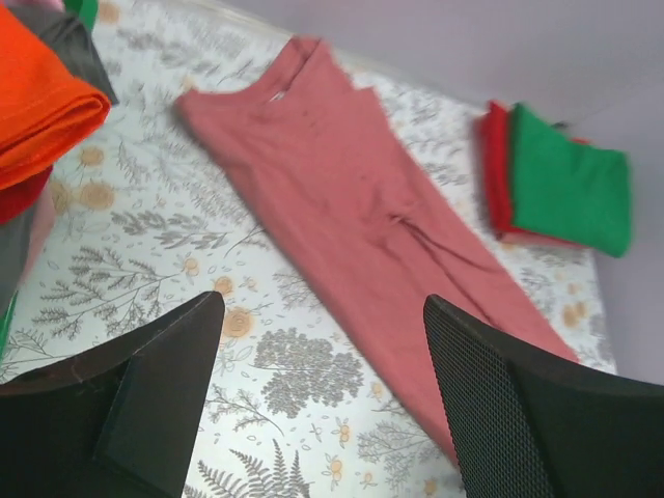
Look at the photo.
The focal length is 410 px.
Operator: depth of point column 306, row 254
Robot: 45 centimeters
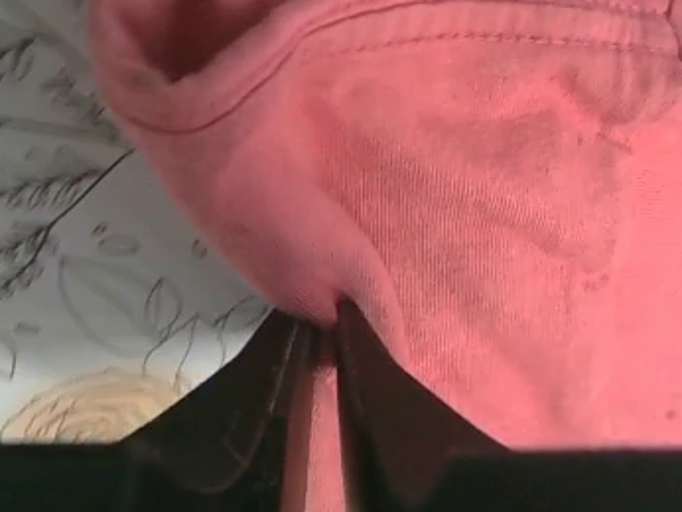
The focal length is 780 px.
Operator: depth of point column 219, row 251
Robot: 13 centimeters
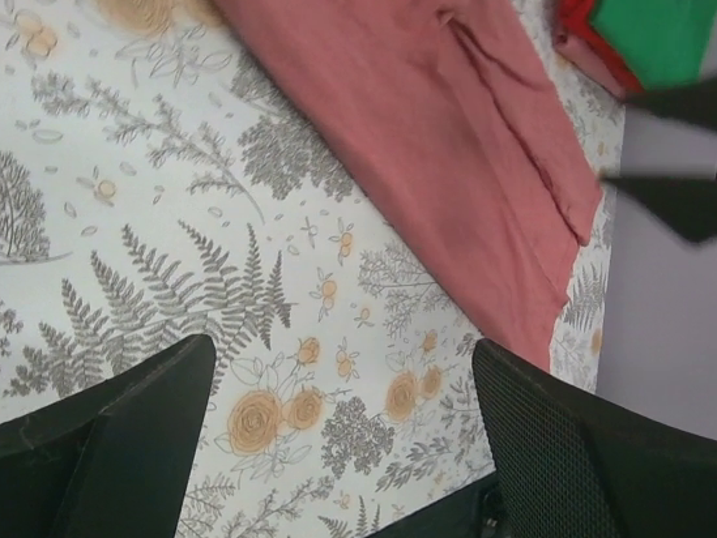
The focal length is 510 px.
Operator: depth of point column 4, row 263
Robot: 21 centimeters
